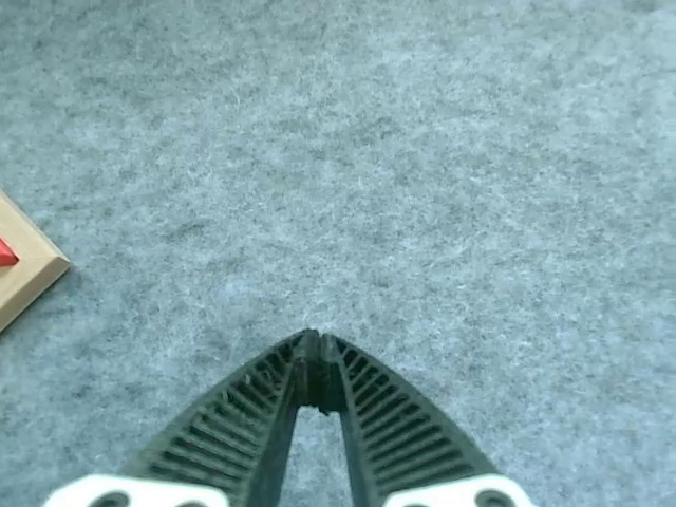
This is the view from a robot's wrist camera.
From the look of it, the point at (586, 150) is 6.8 inches from the camera.
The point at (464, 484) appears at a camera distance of 3.0 inches.
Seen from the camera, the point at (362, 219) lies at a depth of 6.7 inches.
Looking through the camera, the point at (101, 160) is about 7.4 inches away.
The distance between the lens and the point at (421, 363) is 5.9 inches.
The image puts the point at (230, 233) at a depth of 6.8 inches.
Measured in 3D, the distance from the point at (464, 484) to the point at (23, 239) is 6.6 inches.
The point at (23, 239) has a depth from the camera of 6.7 inches.
